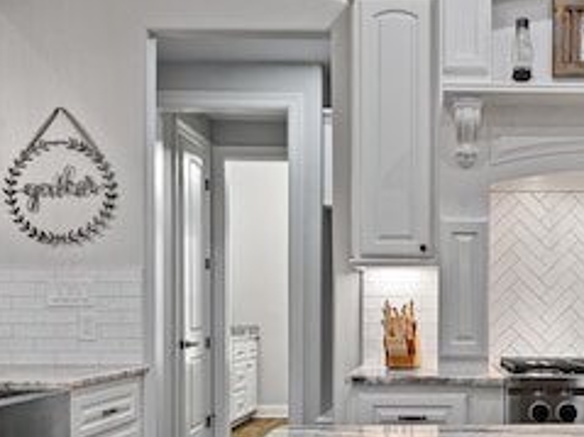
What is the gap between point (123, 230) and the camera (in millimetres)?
4124

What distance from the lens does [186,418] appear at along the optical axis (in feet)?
19.6

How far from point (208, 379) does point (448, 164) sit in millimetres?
3580

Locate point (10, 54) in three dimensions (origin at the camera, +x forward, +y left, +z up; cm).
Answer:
(428, 122, 71)

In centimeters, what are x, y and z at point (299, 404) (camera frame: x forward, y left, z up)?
(472, -4, -103)

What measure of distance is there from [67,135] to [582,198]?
2361mm

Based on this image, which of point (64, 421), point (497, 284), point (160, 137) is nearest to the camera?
point (64, 421)

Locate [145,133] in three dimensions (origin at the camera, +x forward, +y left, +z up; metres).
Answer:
(4.15, 0.64, 0.37)

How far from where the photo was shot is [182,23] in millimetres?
4192

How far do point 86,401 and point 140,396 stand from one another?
0.60 metres

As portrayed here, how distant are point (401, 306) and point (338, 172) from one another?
69 centimetres

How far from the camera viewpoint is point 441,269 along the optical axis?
352 centimetres

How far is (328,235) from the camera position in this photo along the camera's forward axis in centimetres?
652

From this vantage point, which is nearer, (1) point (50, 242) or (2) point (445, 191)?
(2) point (445, 191)

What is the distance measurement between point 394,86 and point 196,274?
292 cm

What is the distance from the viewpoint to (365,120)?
367 cm

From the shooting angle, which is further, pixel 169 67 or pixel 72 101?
pixel 169 67

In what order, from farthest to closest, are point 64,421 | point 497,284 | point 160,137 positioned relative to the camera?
point 160,137 > point 497,284 > point 64,421

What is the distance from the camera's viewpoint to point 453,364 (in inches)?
136

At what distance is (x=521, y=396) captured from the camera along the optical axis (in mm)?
3014

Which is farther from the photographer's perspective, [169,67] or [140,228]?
[169,67]

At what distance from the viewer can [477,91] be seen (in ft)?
11.1

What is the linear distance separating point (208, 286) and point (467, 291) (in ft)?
10.8
